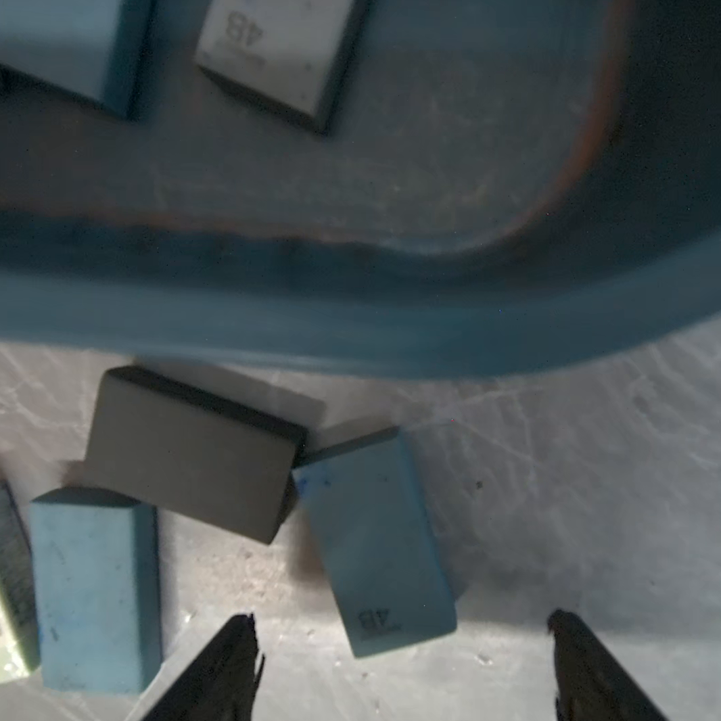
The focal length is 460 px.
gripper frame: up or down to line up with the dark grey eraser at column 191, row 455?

up

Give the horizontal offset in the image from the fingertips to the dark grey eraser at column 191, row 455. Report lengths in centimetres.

4.7 cm to the left

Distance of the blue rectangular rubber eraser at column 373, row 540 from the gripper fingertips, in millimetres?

20 mm

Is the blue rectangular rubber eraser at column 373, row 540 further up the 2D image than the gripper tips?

yes

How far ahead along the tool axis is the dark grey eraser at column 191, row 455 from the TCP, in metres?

0.019 m

